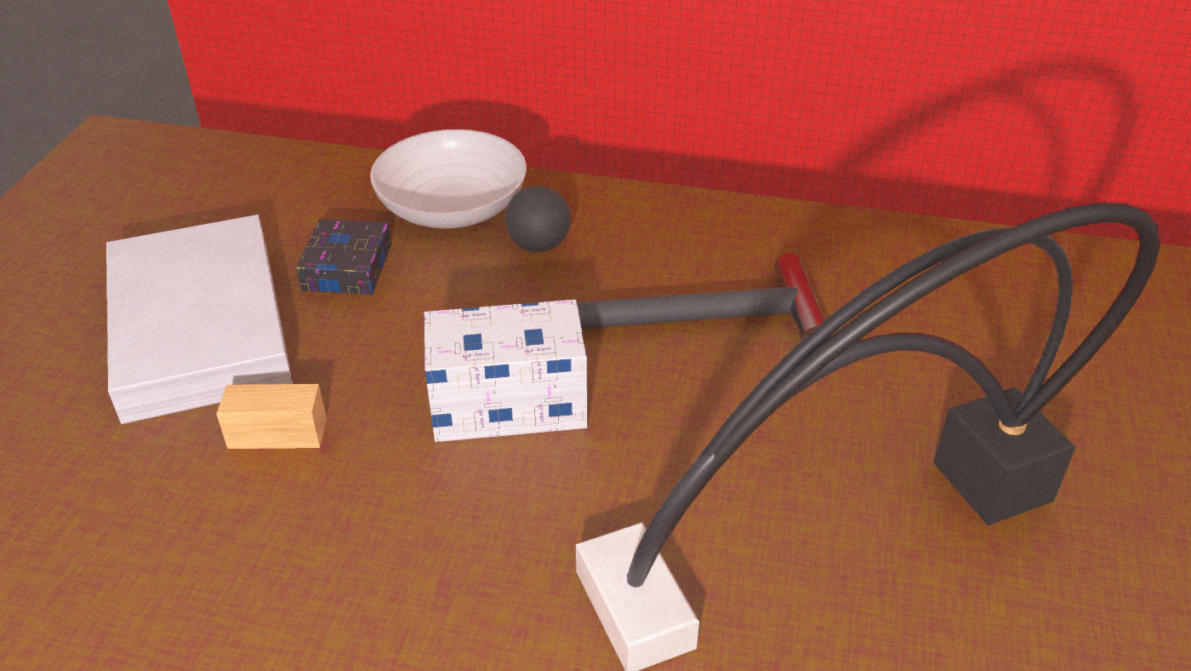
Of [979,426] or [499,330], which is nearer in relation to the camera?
[979,426]

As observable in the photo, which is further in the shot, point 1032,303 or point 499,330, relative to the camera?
point 1032,303

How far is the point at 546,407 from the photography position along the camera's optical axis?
937mm

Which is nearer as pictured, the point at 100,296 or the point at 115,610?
the point at 115,610

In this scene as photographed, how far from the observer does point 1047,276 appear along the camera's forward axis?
1.117 meters

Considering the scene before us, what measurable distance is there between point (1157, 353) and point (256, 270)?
2.756 feet

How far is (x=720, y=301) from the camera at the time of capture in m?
1.052

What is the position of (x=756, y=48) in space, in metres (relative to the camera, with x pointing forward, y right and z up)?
(1.362, 0.196, 0.347)

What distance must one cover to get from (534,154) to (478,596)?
828 mm

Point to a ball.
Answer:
(538, 219)

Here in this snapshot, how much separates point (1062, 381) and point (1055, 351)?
24mm

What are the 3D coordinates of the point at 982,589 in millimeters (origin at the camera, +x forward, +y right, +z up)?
(834, 287, -189)

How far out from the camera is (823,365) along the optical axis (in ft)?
2.201

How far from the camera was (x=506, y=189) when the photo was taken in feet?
3.973

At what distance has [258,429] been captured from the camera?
0.928m

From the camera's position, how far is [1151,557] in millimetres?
856

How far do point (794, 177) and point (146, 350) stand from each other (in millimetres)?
843

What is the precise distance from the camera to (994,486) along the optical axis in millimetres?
855
